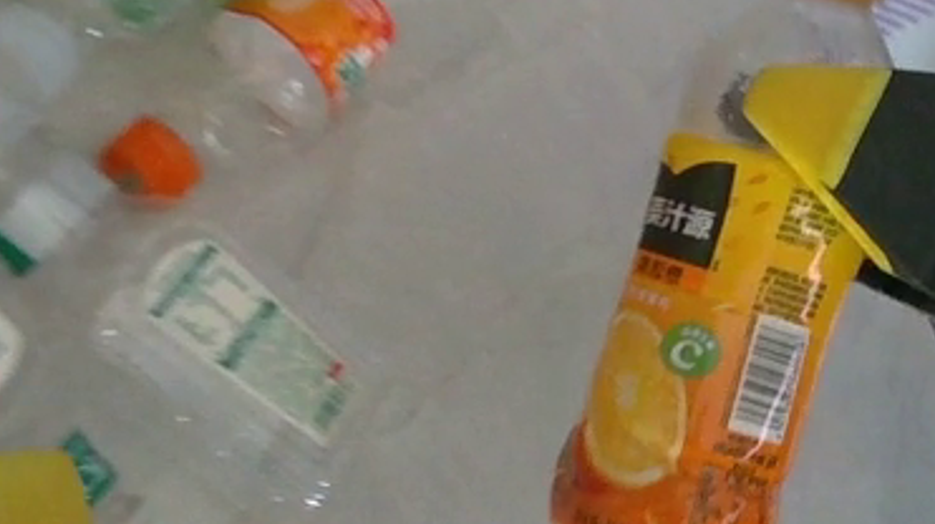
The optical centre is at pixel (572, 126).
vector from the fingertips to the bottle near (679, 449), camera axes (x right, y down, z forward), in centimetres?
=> [2.8, 5.3, 17.8]
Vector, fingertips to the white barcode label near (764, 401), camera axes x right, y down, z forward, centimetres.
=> [5.2, 4.1, 17.9]
